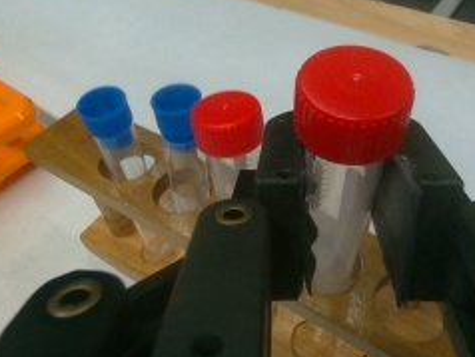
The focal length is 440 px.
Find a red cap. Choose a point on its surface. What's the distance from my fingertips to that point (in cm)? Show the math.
Where the fingertips would meet: at (331, 150), depth ≈ 11.2 cm
Red cap: at (354, 88), depth ≈ 7.6 cm
Forward = object depth - fingertip depth = 7.6 - 11.2 = -3.6 cm
Right of the fingertips ≈ 0.1 cm
Down from the fingertips ≈ -1.3 cm
Total distance = sqrt(forward^2 + right^2 + down^2) = sqrt((-3.6)^2 + 0.1^2 + (-1.3)^2) = 3.8 cm
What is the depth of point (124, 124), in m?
0.15
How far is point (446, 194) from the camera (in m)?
0.07
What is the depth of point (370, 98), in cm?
7.4
